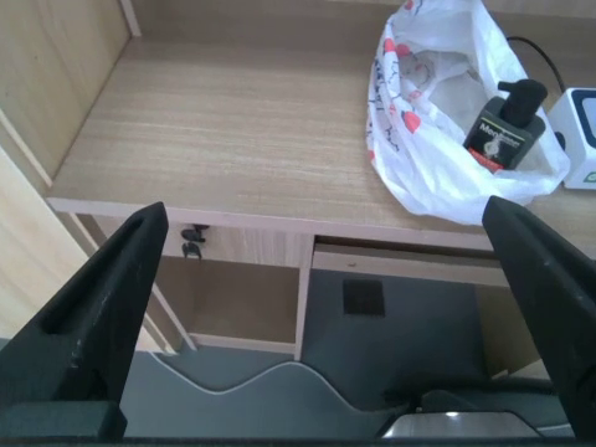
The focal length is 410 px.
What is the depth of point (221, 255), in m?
0.567
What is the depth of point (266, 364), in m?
1.069
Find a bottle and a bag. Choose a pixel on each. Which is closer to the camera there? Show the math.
Bottle: pixel (507, 129), depth ≈ 41.4 cm
Bag: pixel (443, 60), depth ≈ 59.3 cm
Comparison: 41.4 < 59.3
Answer: bottle
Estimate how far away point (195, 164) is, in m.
0.496
